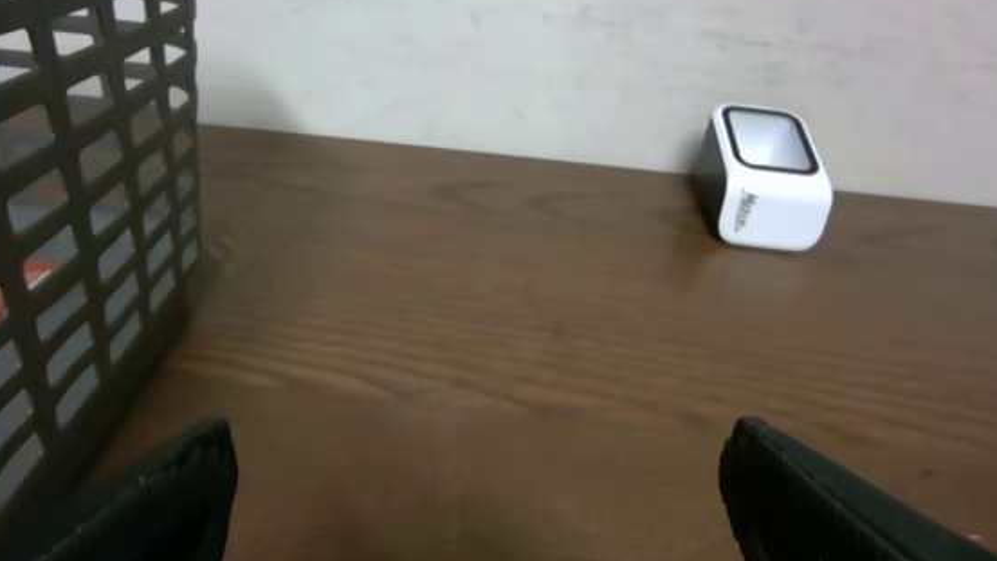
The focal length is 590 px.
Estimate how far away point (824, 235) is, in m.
0.526
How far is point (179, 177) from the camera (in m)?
0.301
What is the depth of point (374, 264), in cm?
42.3
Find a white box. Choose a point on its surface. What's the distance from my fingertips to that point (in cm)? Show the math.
Where the fingertips would meet: pixel (470, 449), depth ≈ 9.5 cm
White box: pixel (761, 175), depth ≈ 46.8 cm
Ahead = object depth − fingertip depth = 46.8 − 9.5 = 37.3 cm
Right of the fingertips ≈ 23.0 cm
Down from the fingertips ≈ -8.7 cm
Distance = √(ahead² + right² + down²) = √(37.3² + 23.0² + (-8.7)²) = 44.7 cm
